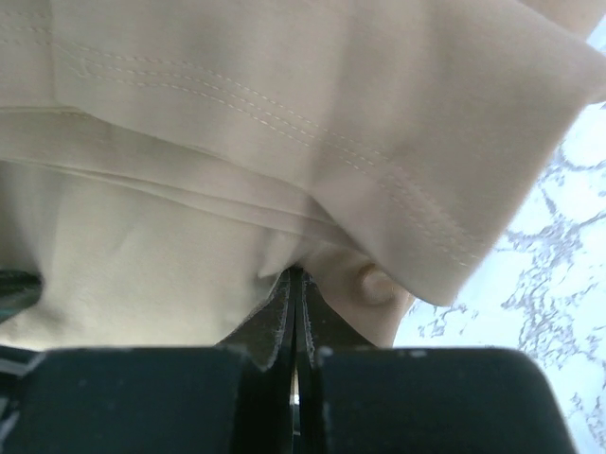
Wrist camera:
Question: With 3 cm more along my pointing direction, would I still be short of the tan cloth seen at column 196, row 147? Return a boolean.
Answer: False

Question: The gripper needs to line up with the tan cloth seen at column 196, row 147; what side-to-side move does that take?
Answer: Approximately 3.0 cm to the left.

